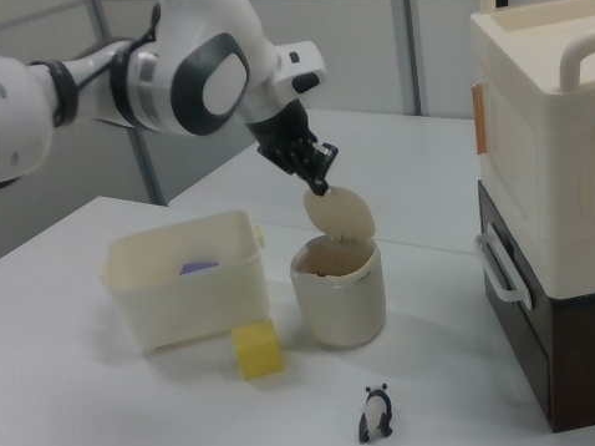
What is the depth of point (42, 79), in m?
0.753
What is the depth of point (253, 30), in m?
0.841
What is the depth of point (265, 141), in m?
0.956
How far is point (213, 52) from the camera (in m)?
0.792
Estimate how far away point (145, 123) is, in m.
0.829
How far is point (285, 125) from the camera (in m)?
0.938
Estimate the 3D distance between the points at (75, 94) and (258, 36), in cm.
20.6
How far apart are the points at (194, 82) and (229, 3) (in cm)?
10.1
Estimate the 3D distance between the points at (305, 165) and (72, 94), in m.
0.315
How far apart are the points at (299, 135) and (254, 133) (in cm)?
5.6
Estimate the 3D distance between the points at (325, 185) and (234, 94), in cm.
27.0
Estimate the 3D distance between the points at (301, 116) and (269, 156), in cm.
10.9
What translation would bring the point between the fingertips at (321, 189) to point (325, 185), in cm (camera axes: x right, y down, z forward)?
0.7, -0.5, -1.5
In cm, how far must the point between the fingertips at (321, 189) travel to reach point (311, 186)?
2.3
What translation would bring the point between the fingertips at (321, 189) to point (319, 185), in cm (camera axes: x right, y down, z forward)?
-0.1, -0.4, -2.4
